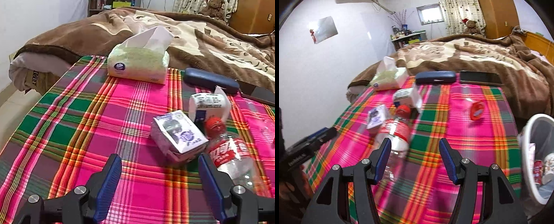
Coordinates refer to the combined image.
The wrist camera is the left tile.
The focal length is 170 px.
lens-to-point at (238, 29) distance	1.800 m
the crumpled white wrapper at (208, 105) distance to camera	0.253 m
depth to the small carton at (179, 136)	0.213 m
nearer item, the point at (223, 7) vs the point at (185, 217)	the point at (185, 217)
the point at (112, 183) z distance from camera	0.095 m
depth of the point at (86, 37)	0.560 m
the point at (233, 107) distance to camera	0.331 m
